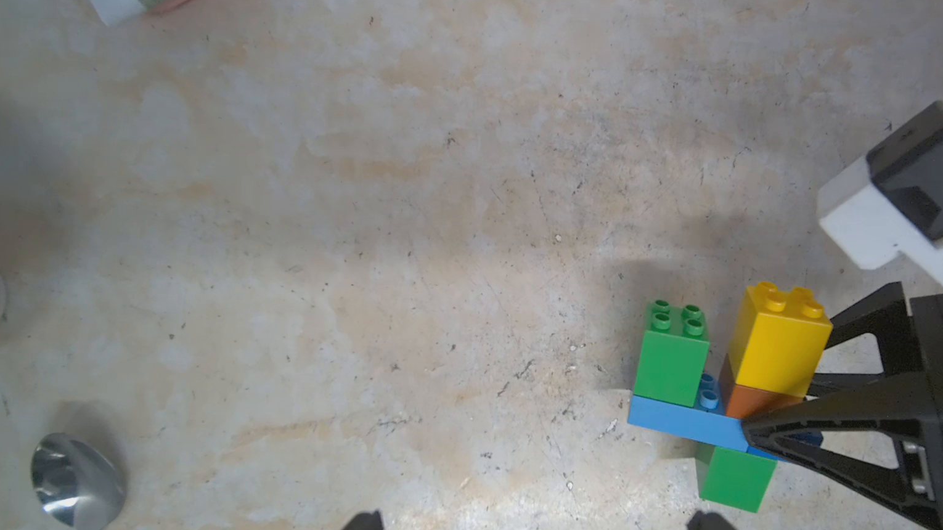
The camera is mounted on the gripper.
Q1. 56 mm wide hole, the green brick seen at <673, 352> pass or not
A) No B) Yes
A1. B

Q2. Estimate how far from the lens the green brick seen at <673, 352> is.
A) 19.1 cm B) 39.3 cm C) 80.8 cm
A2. A

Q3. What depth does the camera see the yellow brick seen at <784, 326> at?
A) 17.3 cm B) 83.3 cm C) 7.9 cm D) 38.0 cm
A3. A

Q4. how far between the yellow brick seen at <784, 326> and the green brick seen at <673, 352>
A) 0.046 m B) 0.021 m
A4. A

